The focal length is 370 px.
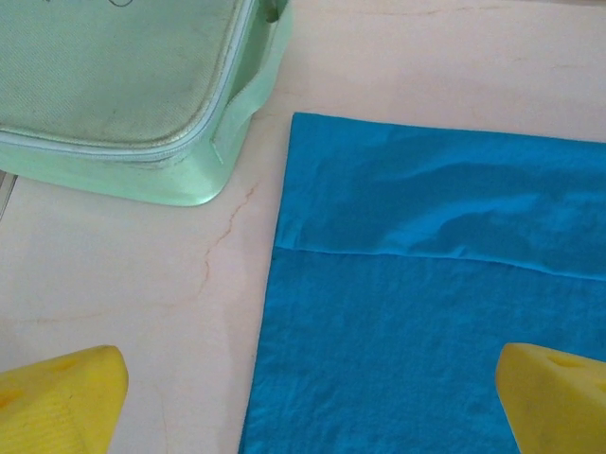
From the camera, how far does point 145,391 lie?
262 mm

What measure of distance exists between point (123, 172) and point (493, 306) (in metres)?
0.27

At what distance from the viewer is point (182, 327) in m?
0.27

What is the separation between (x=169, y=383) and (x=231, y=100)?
0.662 ft

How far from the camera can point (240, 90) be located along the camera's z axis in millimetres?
254

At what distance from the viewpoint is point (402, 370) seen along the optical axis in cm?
25.7

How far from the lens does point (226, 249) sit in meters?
0.29

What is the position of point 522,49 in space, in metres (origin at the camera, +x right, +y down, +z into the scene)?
(0.198, -0.160, 0.333)

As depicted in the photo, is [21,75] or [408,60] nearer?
[21,75]

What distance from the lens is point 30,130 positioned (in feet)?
0.73

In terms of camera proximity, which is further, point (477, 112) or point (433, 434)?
point (477, 112)

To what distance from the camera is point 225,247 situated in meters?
0.29

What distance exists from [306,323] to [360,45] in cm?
25.1

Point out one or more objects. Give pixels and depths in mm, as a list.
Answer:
- pale green zip case (115, 85): 231 mm

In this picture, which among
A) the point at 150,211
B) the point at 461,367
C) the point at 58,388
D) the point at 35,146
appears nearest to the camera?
the point at 58,388

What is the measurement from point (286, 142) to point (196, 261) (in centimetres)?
12.2

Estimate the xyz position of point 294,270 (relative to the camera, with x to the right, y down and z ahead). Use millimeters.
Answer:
(-6, 33, 280)

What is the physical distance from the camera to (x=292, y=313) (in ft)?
0.89
